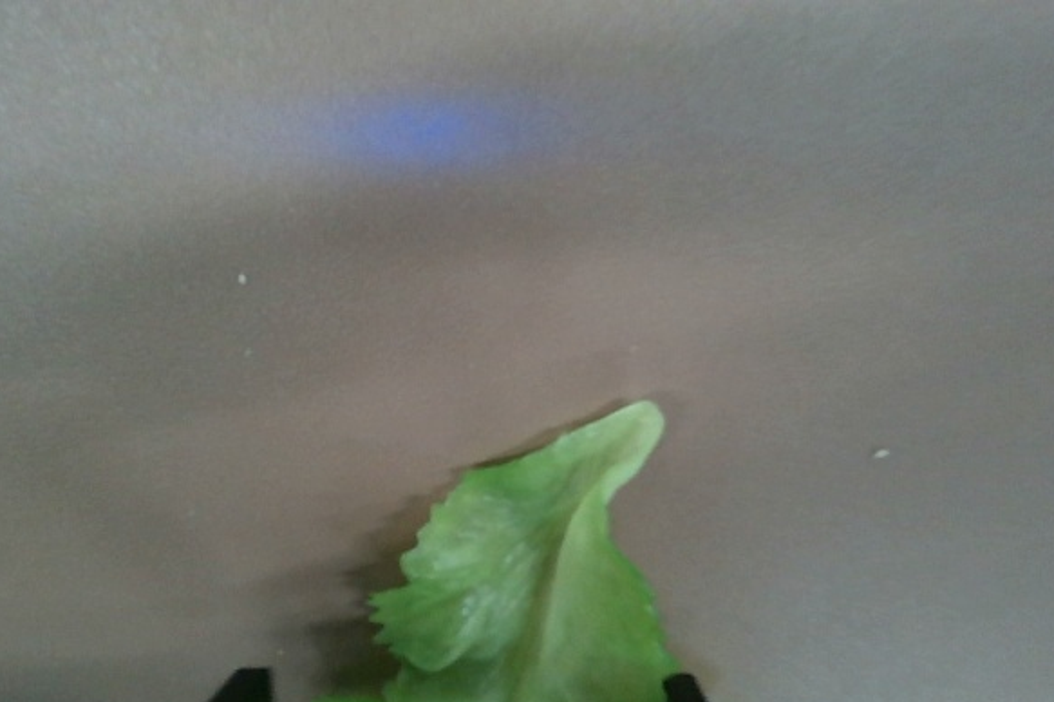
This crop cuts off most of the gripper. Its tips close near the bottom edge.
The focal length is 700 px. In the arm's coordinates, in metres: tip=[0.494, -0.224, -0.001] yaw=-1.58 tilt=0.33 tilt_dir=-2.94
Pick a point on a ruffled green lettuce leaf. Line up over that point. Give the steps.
Ruffled green lettuce leaf: at (514, 686)
Spot straight below the gripper: (471, 692)
Offset right in the picture ≈ 0.009 m
Offset up in the picture ≈ 0.009 m
Picture right, in the arm's axes = (cos(yaw), sin(yaw)) = (cos(-1.58), sin(-1.58)) = (-0.009, -1.000)
Picture up, in the arm's axes = (-sin(yaw), cos(yaw)) = (1.000, -0.009)
Move = offset right × picture right + offset up × picture up = 0.009 × (-0.009, -1.000) + 0.009 × (1.000, -0.009) = (0.009, -0.009) m
Target = tip + move = (0.494, -0.224) + (0.009, -0.009) = (0.503, -0.233) m
Length of the move = √(0.009² + (-0.009)²) = 0.013 m
Lined up to begin with (within 0.02 m)? 0.013 < 0.02, so yes
